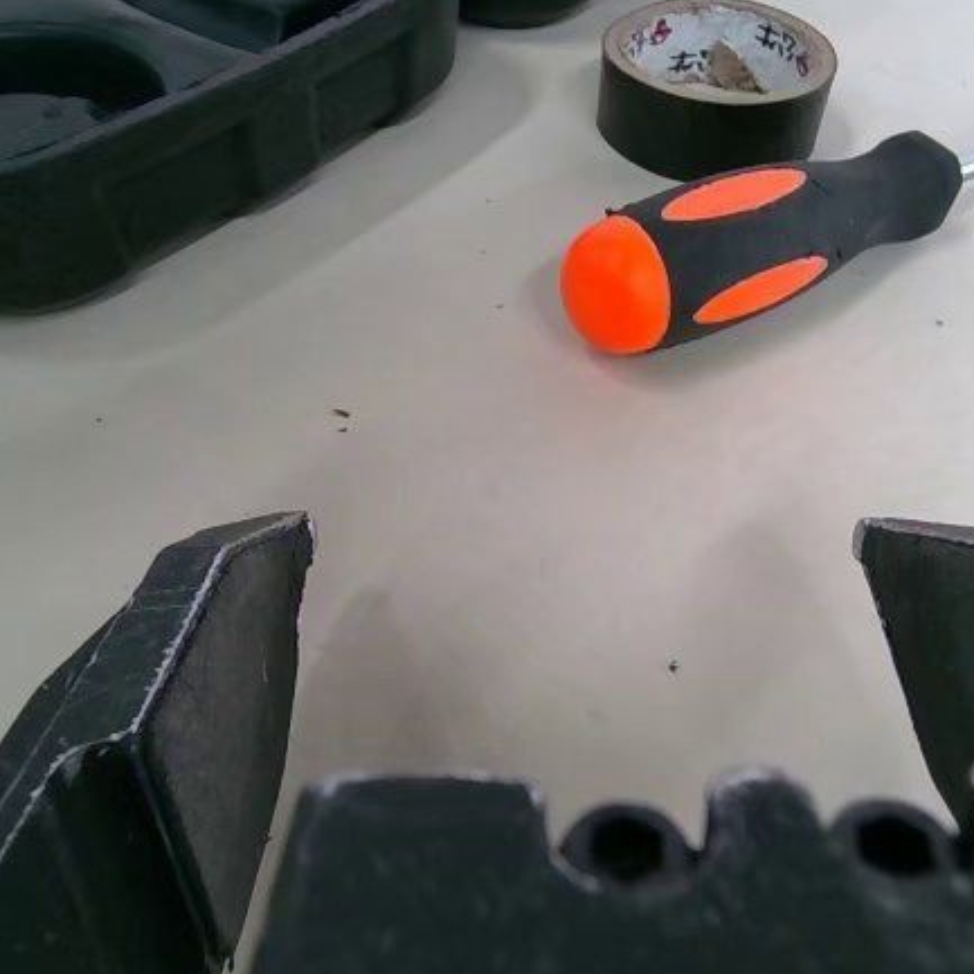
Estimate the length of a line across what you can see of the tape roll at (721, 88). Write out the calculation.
Real size ~ 4.8 cm
Endpoints: (601, 80), (827, 96)
Apparent size = sqrt((827 - 601)**2 + (96 - 80)**2) = 227 px
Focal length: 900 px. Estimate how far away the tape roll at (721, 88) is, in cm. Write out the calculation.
Distance from the camera = focal length * real size / apparent size = 900 * 4.8 / 227 = 19.0 cm
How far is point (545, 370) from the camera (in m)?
0.154
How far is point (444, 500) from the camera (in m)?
0.135
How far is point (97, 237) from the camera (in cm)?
14.7
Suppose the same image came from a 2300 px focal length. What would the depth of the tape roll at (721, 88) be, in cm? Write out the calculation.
Distance from the camera = focal length * real size / apparent size = 2300 * 4.8 / 227 = 48.6 cm
